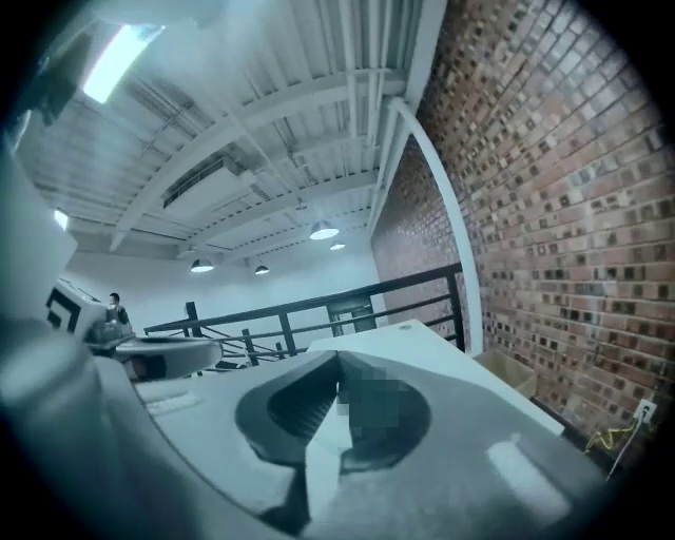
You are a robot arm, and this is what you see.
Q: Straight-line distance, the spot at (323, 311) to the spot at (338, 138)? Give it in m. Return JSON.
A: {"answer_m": 4.61}
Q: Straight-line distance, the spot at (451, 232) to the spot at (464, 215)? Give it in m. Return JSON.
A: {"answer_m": 0.25}
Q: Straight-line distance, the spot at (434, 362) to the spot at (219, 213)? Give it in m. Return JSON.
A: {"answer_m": 3.97}
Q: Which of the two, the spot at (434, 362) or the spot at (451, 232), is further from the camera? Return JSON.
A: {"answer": "spot at (451, 232)"}
